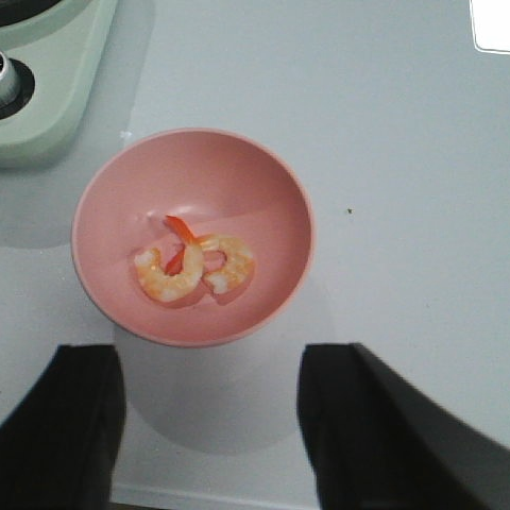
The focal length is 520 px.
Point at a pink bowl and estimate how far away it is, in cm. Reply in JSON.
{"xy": [213, 177], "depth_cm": 33.3}
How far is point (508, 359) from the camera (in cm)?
31.0
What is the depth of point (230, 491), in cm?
28.3
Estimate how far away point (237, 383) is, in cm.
30.8
